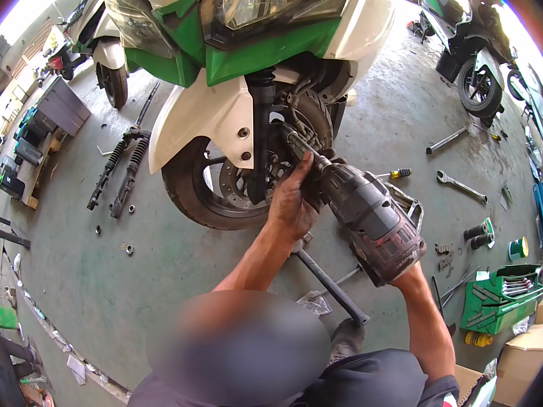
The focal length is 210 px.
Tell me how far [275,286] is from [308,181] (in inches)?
15.98

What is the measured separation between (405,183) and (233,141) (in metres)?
0.683

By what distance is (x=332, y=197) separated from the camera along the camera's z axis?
236 mm

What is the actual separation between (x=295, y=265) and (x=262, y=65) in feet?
1.833

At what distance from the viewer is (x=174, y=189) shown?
414 millimetres

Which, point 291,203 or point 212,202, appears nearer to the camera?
point 291,203

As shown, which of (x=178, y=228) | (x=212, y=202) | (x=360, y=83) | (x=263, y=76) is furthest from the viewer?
(x=360, y=83)

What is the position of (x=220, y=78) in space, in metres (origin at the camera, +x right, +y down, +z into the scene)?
(-0.051, -0.130, 0.184)

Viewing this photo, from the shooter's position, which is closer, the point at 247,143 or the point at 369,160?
the point at 247,143

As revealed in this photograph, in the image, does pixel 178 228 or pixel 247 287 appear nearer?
pixel 247 287

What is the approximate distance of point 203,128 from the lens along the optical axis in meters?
0.307

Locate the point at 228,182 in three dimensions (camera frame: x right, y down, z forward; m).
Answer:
(-0.094, -0.047, 0.451)

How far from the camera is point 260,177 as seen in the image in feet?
1.401

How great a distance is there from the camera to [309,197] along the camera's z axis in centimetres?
32.8

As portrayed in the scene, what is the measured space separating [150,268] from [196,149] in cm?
53.8

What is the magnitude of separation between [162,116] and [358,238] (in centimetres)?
38.2

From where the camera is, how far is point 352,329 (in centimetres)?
50.5

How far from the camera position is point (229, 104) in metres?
0.286

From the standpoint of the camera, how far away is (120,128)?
0.940 metres

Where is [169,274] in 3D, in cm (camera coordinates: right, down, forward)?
(-36.2, 25.3, 64.6)

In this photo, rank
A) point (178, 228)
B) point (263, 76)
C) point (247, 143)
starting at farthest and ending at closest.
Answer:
point (178, 228) > point (247, 143) > point (263, 76)

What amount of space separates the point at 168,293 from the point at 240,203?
438mm

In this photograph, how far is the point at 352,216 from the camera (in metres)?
0.208
